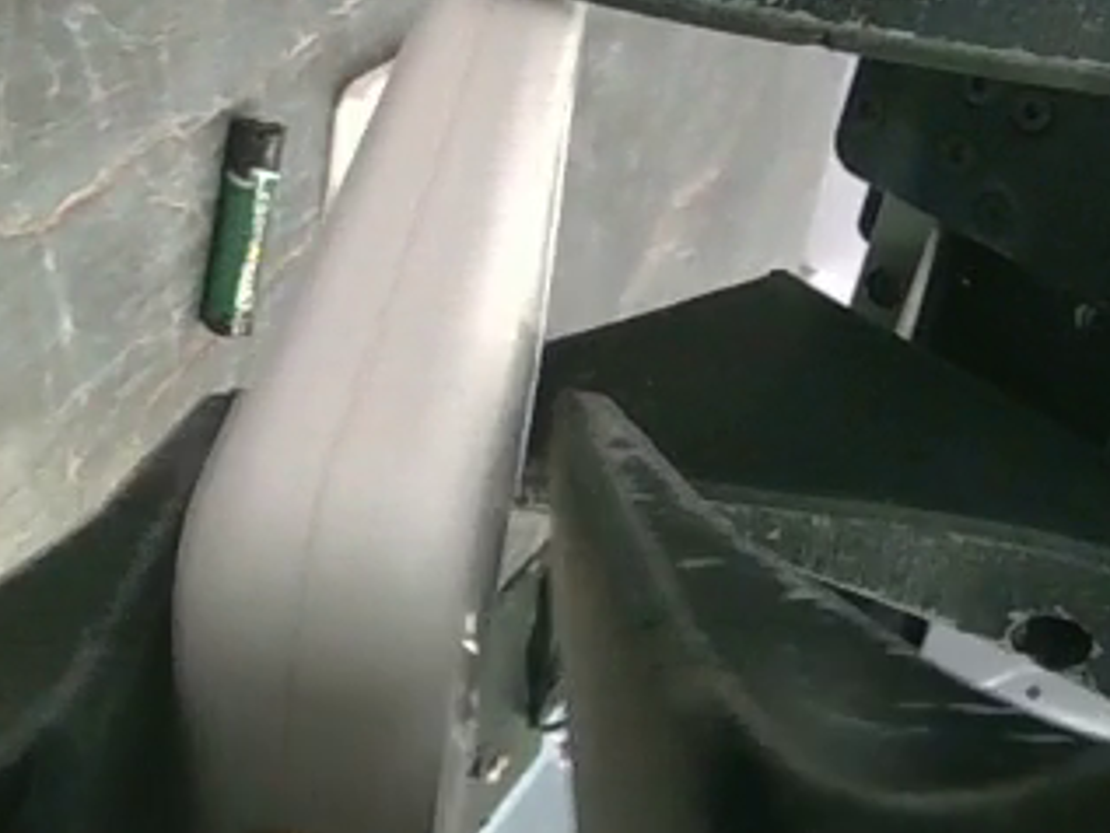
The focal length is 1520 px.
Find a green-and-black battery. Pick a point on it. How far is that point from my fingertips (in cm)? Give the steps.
Where the fingertips would meet: at (399, 408), depth ≈ 14.9 cm
Green-and-black battery: at (257, 141), depth ≈ 29.5 cm
Ahead = object depth - fingertip depth = 29.5 - 14.9 = 14.6 cm
Right of the fingertips ≈ -3.0 cm
Down from the fingertips ≈ -3.4 cm
Straight-line distance = sqrt(ahead^2 + right^2 + down^2) = sqrt(14.6^2 + (-3.0)^2 + (-3.4)^2) = 15.3 cm
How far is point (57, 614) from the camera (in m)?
0.09
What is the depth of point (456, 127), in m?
0.13
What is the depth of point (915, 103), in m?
0.21
